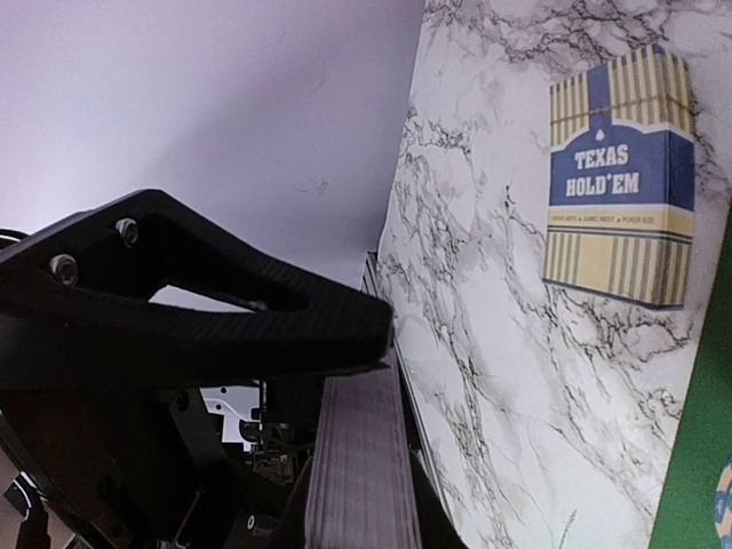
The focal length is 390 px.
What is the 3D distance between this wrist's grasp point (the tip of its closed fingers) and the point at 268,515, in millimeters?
71

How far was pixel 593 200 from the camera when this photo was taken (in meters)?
0.13

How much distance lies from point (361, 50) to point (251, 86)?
0.462 ft

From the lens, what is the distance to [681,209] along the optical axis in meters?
0.10

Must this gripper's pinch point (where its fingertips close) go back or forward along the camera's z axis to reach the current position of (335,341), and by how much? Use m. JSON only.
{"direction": "back", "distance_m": 0.032}

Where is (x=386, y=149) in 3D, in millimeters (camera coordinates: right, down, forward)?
(38, -159, 496)

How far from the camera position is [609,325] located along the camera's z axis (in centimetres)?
14.1

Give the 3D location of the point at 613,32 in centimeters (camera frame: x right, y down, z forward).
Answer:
(11.4, -10.6, 12.7)

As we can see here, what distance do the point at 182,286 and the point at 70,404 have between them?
4.2cm

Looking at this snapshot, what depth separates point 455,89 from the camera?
299 mm

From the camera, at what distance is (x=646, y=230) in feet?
0.34

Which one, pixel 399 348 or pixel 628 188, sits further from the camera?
pixel 399 348

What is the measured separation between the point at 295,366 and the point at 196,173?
0.51 m

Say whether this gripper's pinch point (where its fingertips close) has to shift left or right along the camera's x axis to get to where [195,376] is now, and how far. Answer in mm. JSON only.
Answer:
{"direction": "left", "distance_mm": 27}

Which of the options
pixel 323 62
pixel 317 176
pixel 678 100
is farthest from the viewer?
pixel 317 176

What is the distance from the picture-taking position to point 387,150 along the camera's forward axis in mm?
497

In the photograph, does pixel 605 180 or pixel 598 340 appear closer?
pixel 605 180

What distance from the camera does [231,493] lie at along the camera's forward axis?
0.13 m

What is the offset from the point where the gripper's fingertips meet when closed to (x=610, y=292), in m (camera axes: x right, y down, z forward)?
(0.088, -0.045, 0.026)

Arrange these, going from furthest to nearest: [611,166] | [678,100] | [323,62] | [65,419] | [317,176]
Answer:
[317,176], [323,62], [611,166], [678,100], [65,419]

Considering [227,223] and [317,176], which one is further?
[227,223]

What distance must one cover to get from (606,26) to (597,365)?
0.15 metres

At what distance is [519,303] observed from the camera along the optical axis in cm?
20.9

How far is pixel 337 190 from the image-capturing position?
53.1 cm

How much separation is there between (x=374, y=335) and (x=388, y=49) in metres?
0.45

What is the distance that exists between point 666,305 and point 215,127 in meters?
0.50

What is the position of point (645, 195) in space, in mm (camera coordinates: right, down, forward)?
(95, -25, 104)
